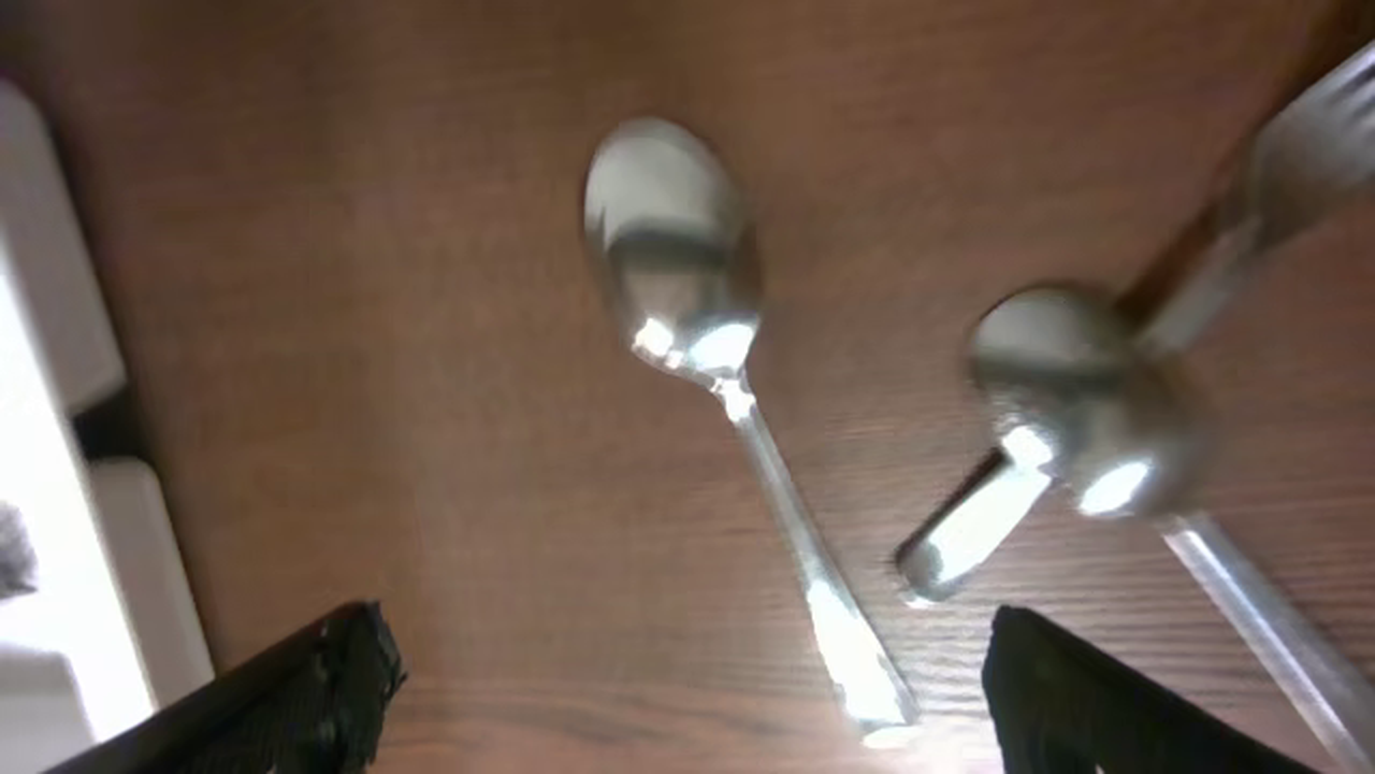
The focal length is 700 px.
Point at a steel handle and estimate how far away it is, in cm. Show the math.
Pixel: (1320, 678)
Edge pixels: (1256, 655), (1302, 619)
Apparent span = √((1302 - 1256)² + (655 - 619)²) = 58 px
True span ≈ 1.6 cm
Distance = focal length × true span / apparent span = 700 × 1.6 / 58 = 19.3 cm
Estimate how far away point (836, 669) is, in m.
0.208
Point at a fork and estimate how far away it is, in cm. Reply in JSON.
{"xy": [1305, 173], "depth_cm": 16.8}
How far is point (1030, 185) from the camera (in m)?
0.174
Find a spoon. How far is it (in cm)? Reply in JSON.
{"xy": [667, 222], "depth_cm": 18.2}
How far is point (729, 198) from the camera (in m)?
0.180
